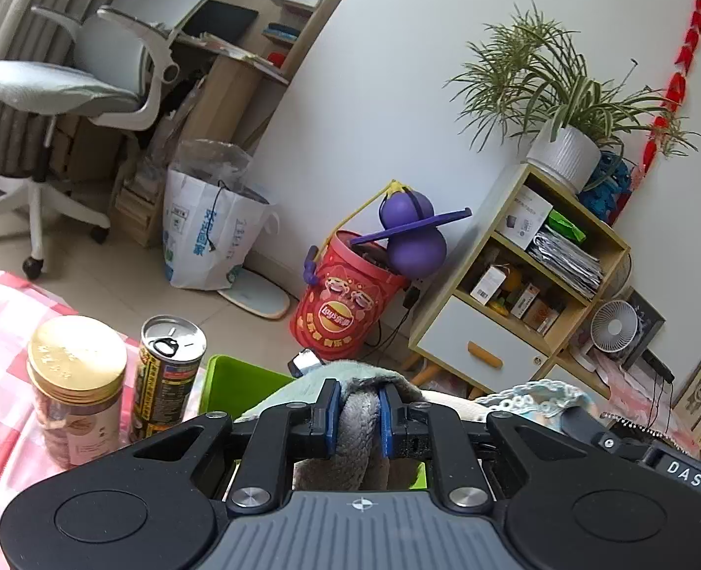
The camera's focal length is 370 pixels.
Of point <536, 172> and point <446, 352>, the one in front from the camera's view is point <536, 172>.
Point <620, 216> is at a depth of 1039 mm.
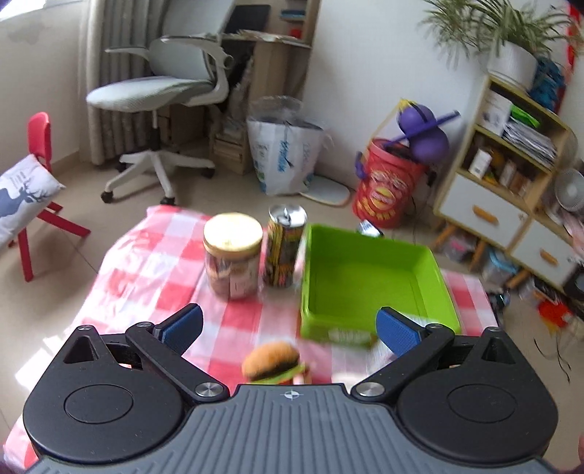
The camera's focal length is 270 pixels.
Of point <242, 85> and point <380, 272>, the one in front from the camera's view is point <380, 272>.
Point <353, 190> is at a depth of 1392 mm.
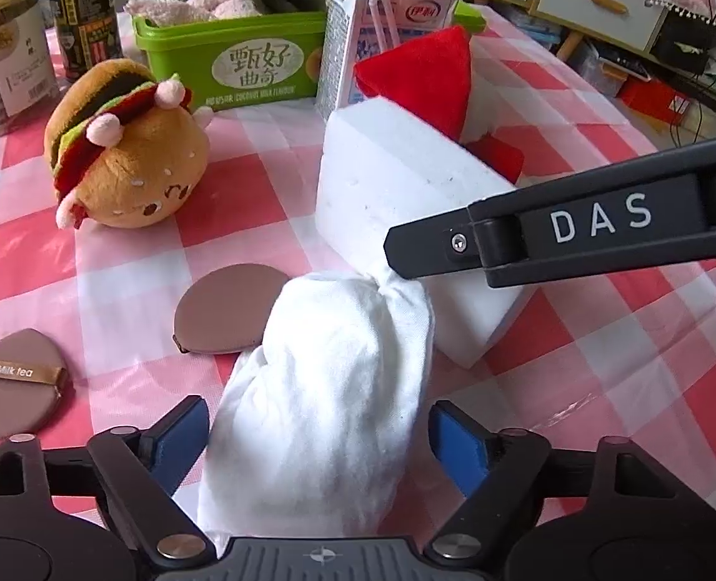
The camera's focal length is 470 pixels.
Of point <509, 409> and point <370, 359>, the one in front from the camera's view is point <370, 359>.
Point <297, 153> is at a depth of 264 mm.
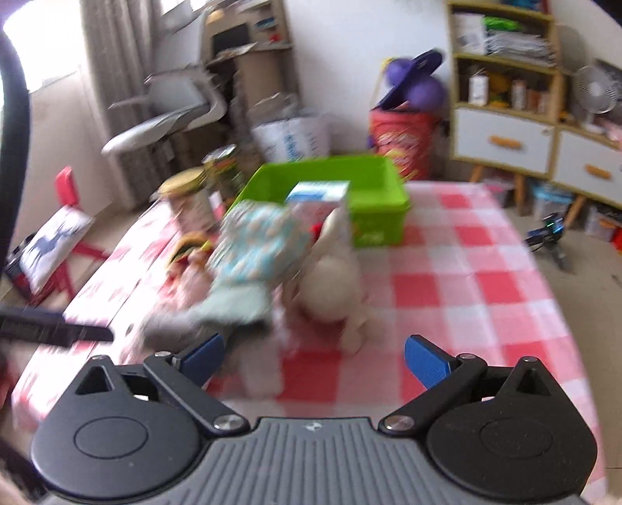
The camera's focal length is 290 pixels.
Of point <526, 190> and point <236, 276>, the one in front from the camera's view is point <236, 276>.
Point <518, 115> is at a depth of 684 mm.
